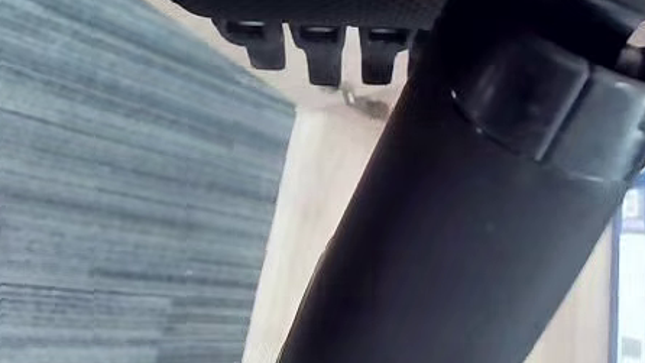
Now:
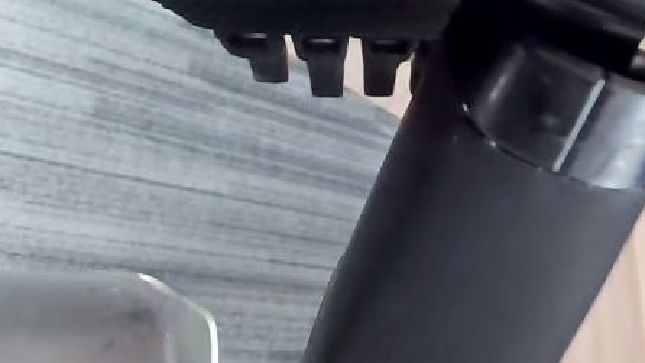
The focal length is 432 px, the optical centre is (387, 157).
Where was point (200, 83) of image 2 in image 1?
[33, 6]
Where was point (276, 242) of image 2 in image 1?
[106, 172]
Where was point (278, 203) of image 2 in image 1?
[112, 136]
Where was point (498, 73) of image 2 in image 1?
on the gripper
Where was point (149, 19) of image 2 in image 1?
out of view
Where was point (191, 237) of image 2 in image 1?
[11, 160]
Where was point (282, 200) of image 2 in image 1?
[117, 133]
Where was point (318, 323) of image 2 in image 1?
on the gripper
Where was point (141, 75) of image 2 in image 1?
out of view
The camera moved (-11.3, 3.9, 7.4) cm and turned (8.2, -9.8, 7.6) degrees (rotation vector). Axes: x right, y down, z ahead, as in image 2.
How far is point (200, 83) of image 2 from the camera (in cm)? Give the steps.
In image 1: (33, 6)
Lens distortion: small
With the camera's turn undone = (33, 6) rotated by (-8.2, 9.8, -7.6) degrees = (140, 122)
Shift in x = 140 − 200 = -60 px
Pixels from centre = 140 − 387 = -247 px
Depth = (focal length × move right − pixels from centre × move ahead) / shift = (432 × (-11.3) − (-247) × 7.4) / (-60) = (-4881.6 − (-1827.8)) / (-60) = -3053.8 / (-60) = 50.9 cm
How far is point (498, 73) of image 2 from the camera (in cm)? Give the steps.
In image 1: it moves with the camera, so can't triangulate
Depth ≈ 4.3 cm
